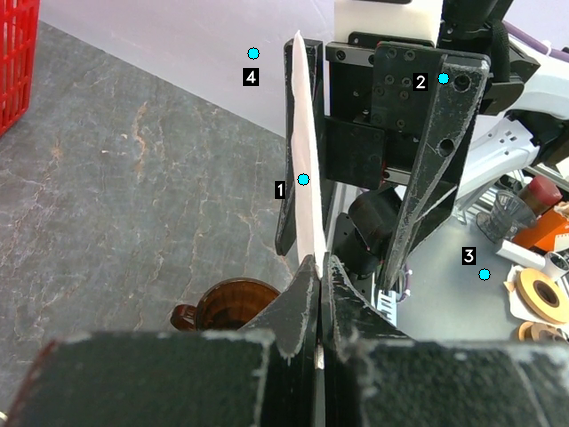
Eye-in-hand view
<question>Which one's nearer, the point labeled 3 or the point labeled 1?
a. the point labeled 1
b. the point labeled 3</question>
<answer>a</answer>
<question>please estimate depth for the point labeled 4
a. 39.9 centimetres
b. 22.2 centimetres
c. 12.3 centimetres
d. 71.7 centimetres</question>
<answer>d</answer>
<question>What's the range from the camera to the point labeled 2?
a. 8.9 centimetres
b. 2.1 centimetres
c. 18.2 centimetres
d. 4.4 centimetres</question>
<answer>c</answer>
